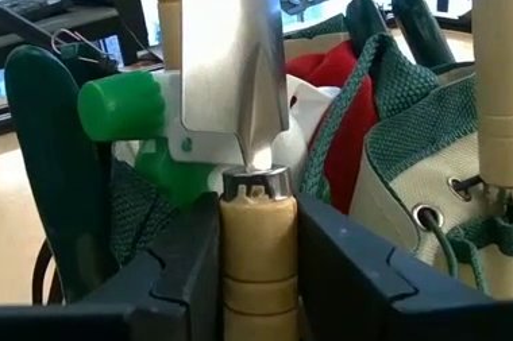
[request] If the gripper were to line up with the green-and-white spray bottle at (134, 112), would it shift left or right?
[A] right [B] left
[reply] [B]
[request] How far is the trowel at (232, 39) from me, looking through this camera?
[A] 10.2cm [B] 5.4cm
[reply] [A]
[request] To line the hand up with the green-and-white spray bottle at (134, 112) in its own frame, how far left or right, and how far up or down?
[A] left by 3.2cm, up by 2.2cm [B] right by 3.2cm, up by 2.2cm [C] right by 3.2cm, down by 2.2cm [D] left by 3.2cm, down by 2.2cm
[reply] [A]
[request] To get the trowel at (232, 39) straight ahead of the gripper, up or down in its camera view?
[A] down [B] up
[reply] [B]
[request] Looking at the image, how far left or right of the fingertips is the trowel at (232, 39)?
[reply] Left by 0.8cm.
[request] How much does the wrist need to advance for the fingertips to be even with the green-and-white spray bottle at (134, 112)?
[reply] 0.8cm.
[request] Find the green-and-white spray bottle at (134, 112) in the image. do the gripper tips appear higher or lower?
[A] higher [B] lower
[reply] [B]
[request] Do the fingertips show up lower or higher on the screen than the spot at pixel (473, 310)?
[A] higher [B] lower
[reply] [A]
